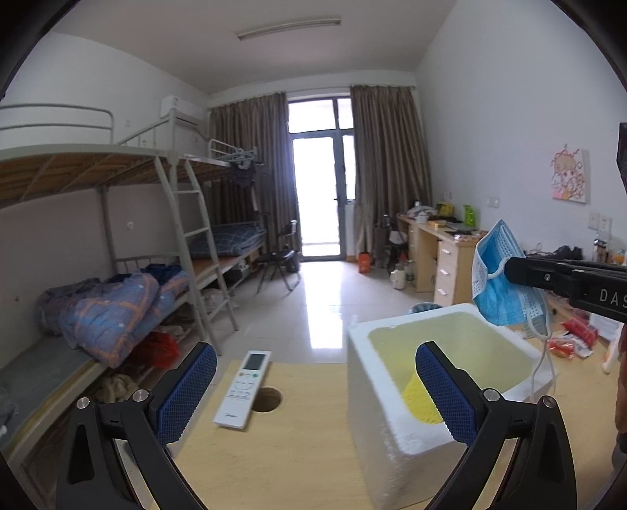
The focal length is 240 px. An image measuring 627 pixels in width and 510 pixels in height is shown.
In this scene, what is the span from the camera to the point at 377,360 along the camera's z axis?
19.9cm

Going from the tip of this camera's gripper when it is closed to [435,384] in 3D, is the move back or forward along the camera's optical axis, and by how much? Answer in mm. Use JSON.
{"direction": "back", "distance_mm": 46}

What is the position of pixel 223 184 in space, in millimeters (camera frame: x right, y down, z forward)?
(-1452, -1397, 3425)

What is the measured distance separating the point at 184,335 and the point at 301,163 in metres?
2.87

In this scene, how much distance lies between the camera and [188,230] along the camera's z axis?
2.99 metres

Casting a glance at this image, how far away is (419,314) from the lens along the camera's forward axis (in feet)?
0.88

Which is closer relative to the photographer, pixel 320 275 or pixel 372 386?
pixel 372 386

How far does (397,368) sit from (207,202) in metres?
3.82

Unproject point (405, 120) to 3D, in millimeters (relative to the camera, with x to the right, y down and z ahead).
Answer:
(1302, -2220, 2836)

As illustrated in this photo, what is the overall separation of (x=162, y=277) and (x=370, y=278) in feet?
7.50

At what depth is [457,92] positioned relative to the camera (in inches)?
65.44

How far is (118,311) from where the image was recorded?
2.831 feet

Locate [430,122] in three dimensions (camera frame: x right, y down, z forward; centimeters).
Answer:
(157.7, -207.1, 256.8)

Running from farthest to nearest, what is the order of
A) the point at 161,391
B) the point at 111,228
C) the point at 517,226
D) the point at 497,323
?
the point at 111,228, the point at 517,226, the point at 497,323, the point at 161,391

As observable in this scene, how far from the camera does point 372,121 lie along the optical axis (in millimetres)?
2892

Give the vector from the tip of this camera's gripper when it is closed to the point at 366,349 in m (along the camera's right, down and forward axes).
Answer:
(0.049, 0.037, 0.088)

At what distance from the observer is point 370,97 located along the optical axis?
278.5 centimetres

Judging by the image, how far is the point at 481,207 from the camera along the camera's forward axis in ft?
5.92

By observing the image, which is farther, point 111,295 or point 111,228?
point 111,228

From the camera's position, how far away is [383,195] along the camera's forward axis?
320.2 cm

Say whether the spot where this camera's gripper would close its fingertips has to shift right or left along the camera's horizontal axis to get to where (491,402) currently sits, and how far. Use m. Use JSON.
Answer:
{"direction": "right", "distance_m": 0.060}

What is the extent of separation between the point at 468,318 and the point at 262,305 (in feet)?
7.51

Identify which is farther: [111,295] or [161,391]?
[111,295]

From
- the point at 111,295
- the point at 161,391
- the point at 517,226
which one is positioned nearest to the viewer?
the point at 161,391

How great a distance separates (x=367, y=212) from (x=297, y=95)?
2.15 metres

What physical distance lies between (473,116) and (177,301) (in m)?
2.95

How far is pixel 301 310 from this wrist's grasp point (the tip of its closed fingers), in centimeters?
215.3
